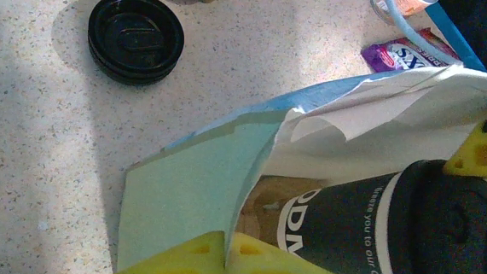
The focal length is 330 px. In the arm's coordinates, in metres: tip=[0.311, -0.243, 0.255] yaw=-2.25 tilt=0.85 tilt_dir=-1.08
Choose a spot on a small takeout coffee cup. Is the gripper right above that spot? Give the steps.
Small takeout coffee cup: pixel (356, 224)
Going straight down, the gripper lands at: (126, 235)
Gap right in the picture ≈ 0.104 m
Gap up in the picture ≈ 0.008 m
Picture right, in the arm's axes = (cos(yaw), sin(yaw)) = (cos(-2.25), sin(-2.25)) = (-0.628, -0.778)
Picture up, in the arm's axes = (-sin(yaw), cos(yaw)) = (0.778, -0.628)
Move = gap right × picture right + gap up × picture up = 0.104 × (-0.628, -0.778) + 0.008 × (0.778, -0.628) = (-0.059, -0.086) m
New position = tip + move = (0.311, -0.243) + (-0.059, -0.086) = (0.252, -0.329) m
Length of the move = √((-0.059)² + (-0.086)²) = 0.104 m
Lined up (within 0.02 m)? 0.104 ≥ 0.02, so no
